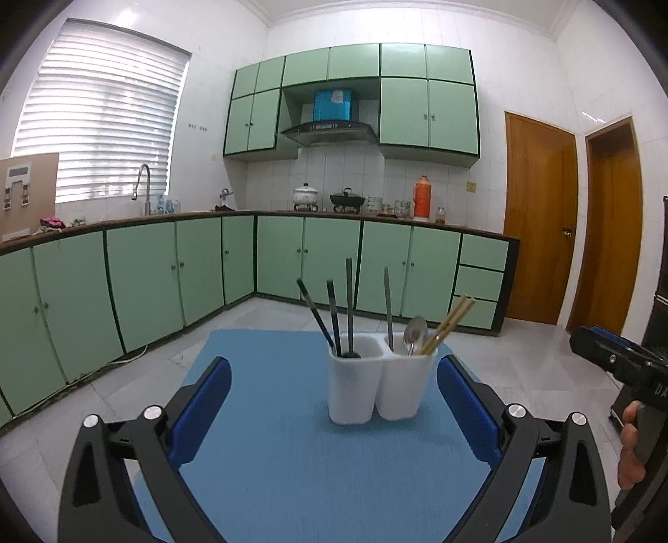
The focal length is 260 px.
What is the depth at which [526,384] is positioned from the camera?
111.1 centimetres

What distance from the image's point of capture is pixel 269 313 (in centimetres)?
196.2

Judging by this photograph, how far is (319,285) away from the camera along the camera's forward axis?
2.065 meters

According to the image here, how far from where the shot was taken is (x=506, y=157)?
5.729ft

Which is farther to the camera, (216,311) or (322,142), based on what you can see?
(322,142)

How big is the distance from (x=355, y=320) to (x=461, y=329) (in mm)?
829

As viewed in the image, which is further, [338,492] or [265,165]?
[265,165]

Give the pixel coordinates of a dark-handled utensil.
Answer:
(349, 301)

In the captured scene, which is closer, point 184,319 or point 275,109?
point 184,319

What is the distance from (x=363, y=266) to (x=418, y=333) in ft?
5.115

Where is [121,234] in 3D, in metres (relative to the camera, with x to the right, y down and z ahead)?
(-1.092, -0.254, 0.957)

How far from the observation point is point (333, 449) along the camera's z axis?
0.291 metres

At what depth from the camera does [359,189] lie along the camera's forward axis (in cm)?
227.7

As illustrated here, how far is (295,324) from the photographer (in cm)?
180.9

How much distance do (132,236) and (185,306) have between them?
1.990 ft

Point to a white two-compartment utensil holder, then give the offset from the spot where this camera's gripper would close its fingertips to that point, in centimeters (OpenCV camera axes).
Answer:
[373,385], offset (5.2, 10.1, 19.2)

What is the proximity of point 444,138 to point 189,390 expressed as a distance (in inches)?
80.23

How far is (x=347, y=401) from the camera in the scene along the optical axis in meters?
0.323

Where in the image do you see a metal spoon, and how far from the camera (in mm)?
(416, 332), 367 mm

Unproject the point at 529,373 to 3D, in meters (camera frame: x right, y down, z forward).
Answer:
(1.238, 0.566, 1.206)

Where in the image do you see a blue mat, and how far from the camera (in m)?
(272,451), 0.276 m
